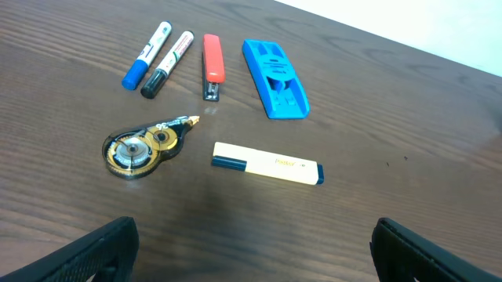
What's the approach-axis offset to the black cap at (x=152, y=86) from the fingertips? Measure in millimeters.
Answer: Roughly 202 mm ahead of the tips.
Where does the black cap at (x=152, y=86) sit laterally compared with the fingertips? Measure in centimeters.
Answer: 10.8 cm to the left.
